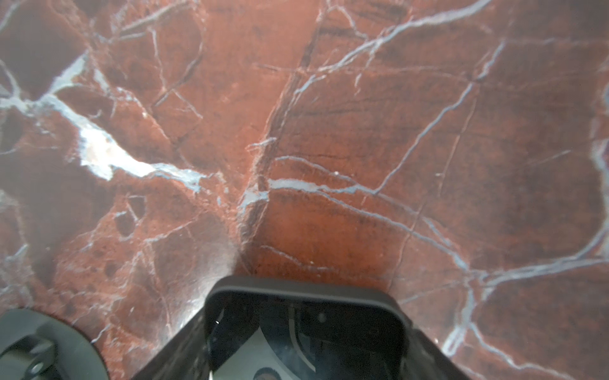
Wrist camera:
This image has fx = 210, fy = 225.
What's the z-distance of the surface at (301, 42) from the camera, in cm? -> Roughly 8.6 centimetres
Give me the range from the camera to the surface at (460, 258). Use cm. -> Roughly 9.0 centimetres
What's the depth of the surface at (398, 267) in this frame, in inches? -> Roughly 3.7 inches
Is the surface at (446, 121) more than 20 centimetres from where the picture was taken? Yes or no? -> No
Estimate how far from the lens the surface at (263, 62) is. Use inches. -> Roughly 3.5 inches
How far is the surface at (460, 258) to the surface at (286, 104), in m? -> Roughly 0.095 metres
